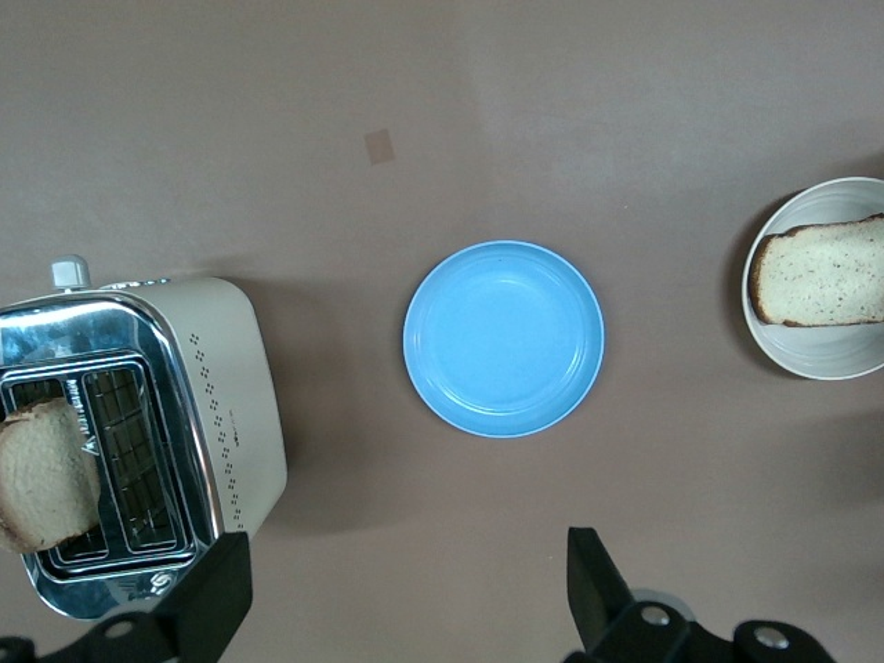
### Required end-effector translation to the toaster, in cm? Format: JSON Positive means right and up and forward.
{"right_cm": -19.1, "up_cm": 2.6, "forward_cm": 21.0}

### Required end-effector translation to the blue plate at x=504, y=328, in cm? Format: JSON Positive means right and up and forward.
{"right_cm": 6.9, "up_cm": 3.8, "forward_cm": 38.6}

